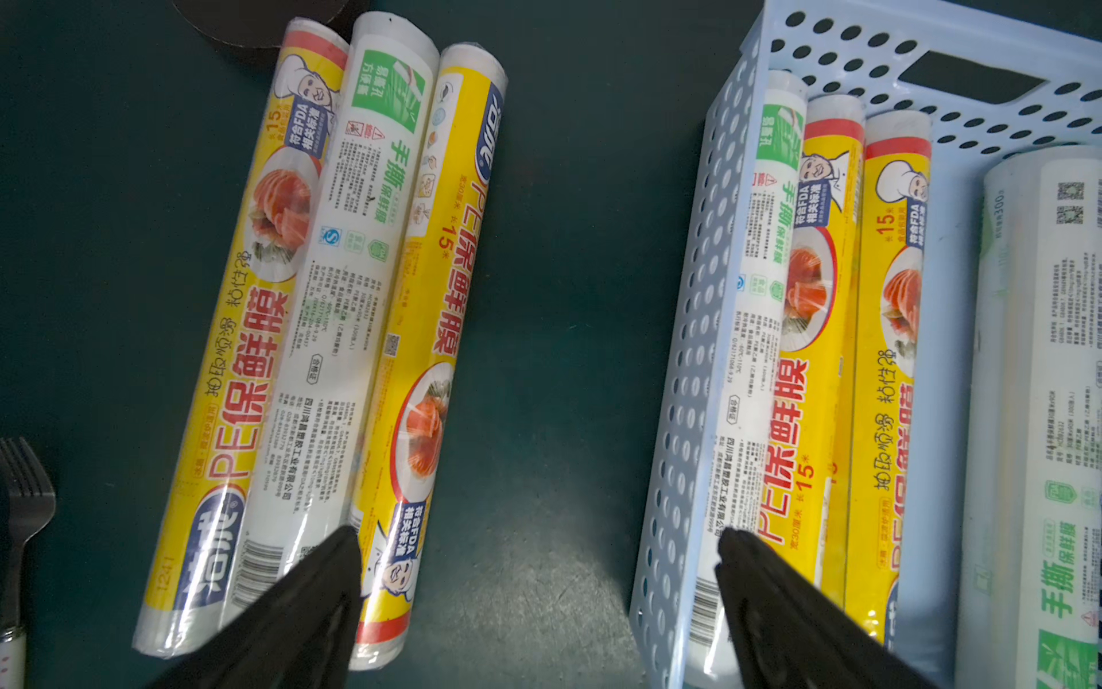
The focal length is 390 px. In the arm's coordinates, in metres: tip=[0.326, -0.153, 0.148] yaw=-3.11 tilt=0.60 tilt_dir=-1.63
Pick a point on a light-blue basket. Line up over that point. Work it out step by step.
Light-blue basket: at (697, 359)
Going straight down, the gripper lands at: (533, 457)
Error right in the image: about 0.078 m
Error up in the image: about 0.051 m
Image right, in the arm's axes = (cos(yaw), sin(yaw)) = (cos(-3.11), sin(-3.11)) = (-1.000, -0.032)
Image up, in the arm's axes = (-sin(yaw), cos(yaw)) = (0.032, -1.000)
Move = error right * image right + error up * image up = 0.078 * (-1.000, -0.032) + 0.051 * (0.032, -1.000) = (-0.076, -0.053) m
Goal = tip + move = (0.326, -0.153) + (-0.076, -0.053) = (0.250, -0.206) m
Distance to move = sqrt((-0.076)^2 + (-0.053)^2) = 0.093 m
Lined up already (within 0.02 m)? 0.093 >= 0.02, so no
